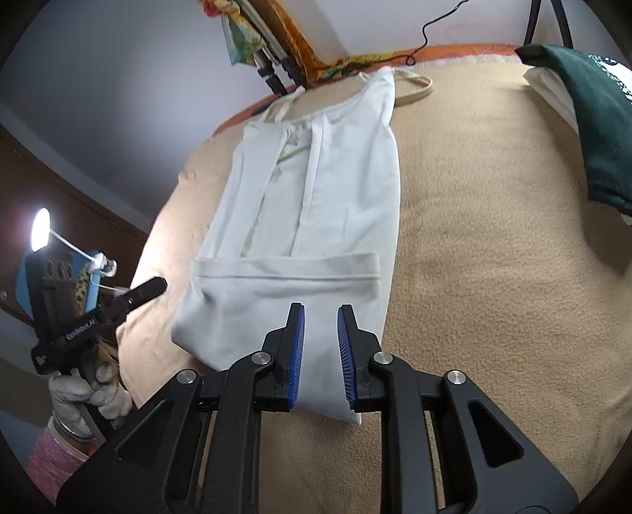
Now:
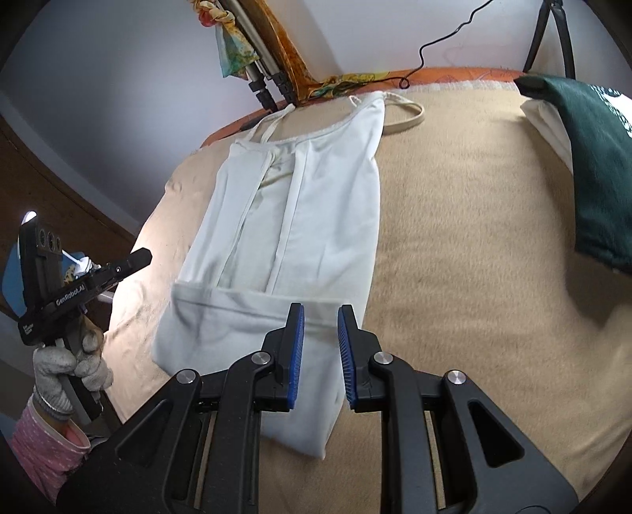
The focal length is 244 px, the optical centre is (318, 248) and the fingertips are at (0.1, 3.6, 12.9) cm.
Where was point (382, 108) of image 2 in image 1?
[392, 82]
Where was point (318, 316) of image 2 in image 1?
[348, 271]
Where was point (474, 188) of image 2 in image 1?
[487, 148]
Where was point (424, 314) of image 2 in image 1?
[452, 264]
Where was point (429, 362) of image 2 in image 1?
[461, 312]
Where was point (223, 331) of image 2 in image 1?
[248, 300]
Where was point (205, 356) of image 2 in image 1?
[229, 327]
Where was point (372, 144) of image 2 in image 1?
[386, 114]
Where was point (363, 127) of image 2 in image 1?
[375, 99]
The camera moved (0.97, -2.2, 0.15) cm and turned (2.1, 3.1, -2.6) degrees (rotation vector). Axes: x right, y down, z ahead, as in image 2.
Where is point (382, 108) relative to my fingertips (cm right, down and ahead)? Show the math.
Same point in image 1: (392, 82)
Lens distortion: too large to triangulate
Depth by eye ≈ 22.2 cm
Right of the camera ≈ 6.8 cm
Down from the camera ≈ -14.9 cm
From the fingertips = (right, down, depth) - fingertips = (6.8, -14.9, 22.2) - (0.1, 3.6, 12.9) = (6.7, -18.5, 9.3) cm
Between the fingers? no
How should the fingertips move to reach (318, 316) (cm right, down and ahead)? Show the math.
Same point in image 1: (348, 271)
Lens distortion: small
Corrected for the turn = (348, 271) rotated by (-2.1, -3.1, 2.6) degrees = (334, 281)
Disparity in y = 281 - 316 = -35 px
Pixels from centre = 281 - 248 = 33 px
Depth = (focal length · move down - pixels from centre · move ahead) / disparity = (244 · (-2.2) - 33 · 0.15) / (-35) = (-536.8 - 4.95) / (-35) = -541.75 / (-35) = 15.5 cm
Right of the camera = (x - centre x) · depth / focal length = (318 - 318) · 15.5 / 244 = 0.0 cm
Down from the camera = (y - centre y) · depth / focal length = (316 - 248) · 15.5 / 244 = 4.3 cm
From the fingertips = (right, down, depth) - fingertips = (0.0, 4.3, 15.5) - (0.1, 3.6, 12.9) = (-0.1, 0.7, 2.6) cm
Between the fingers? no
